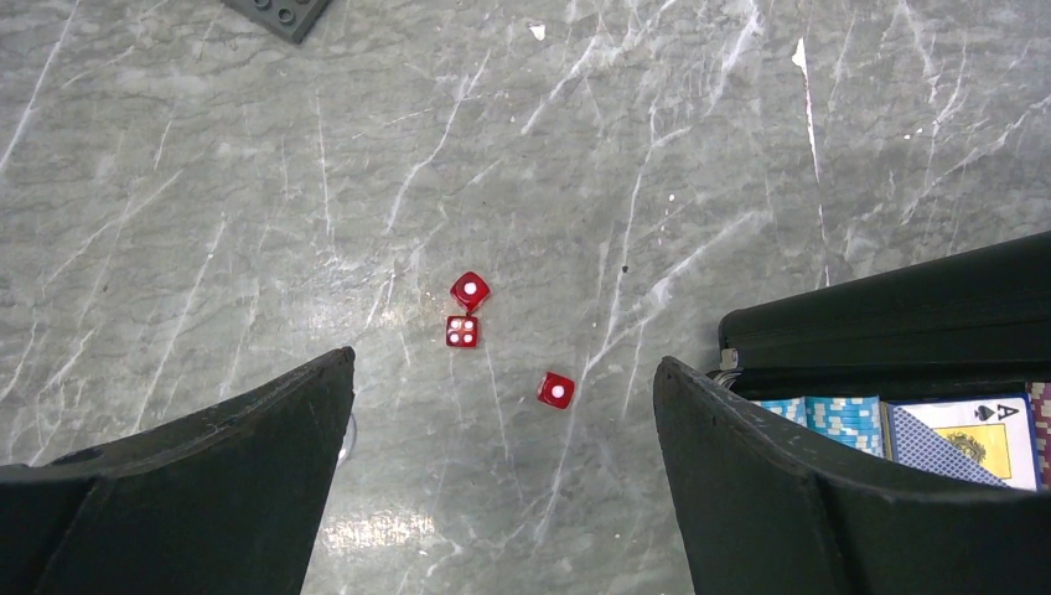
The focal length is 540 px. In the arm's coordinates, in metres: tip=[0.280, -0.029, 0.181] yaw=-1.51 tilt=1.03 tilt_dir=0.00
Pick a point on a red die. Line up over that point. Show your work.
Red die: pixel (557, 387)
Going straight down, the gripper lands at: (483, 371)
Offset right in the image ≈ 0.042 m
Offset up in the image ≈ -0.009 m
Image right, in the arm's axes = (cos(yaw), sin(yaw)) = (cos(-1.51), sin(-1.51)) = (0.061, -0.998)
Image up, in the arm's axes = (-sin(yaw), cos(yaw)) = (0.998, 0.061)
Move = offset right × image right + offset up × image up = 0.042 × (0.061, -0.998) + (-0.009) × (0.998, 0.061) = (-0.006, -0.042) m
New position = tip + move = (0.280, -0.029) + (-0.006, -0.042) = (0.274, -0.071) m
Length of the move = √((-0.006)² + (-0.042)²) = 0.042 m
Lined up to begin with (within 0.02 m)? 0.042 ≥ 0.02, so no
